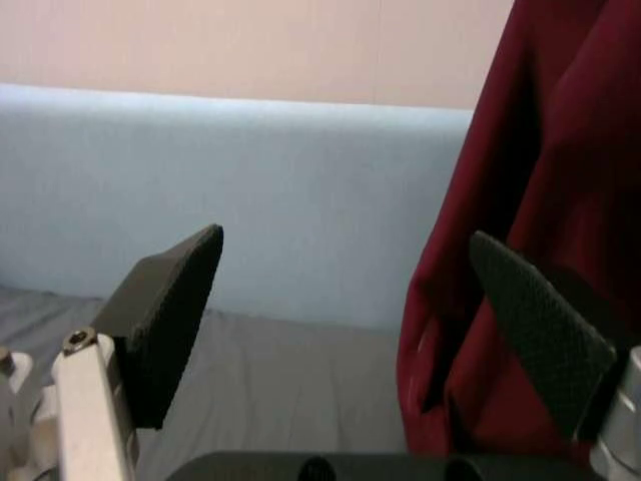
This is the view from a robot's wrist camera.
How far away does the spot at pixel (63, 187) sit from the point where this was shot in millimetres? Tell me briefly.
660 millimetres, roughly.
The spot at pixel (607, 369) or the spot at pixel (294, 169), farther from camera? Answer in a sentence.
The spot at pixel (294, 169) is more distant.
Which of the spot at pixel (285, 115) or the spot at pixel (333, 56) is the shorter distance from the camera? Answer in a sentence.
I'd say the spot at pixel (285, 115).
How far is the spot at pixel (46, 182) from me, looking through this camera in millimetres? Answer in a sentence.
Its depth is about 660 millimetres.
